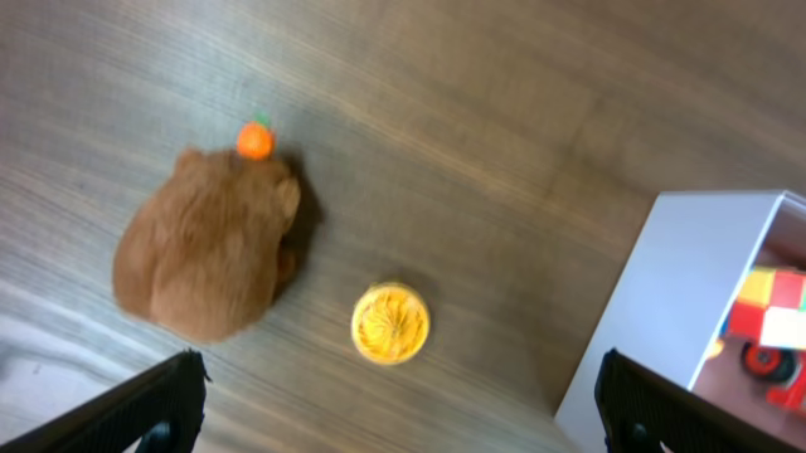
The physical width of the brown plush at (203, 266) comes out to 99 millimetres.
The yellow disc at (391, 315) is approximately 51 millimetres in width.
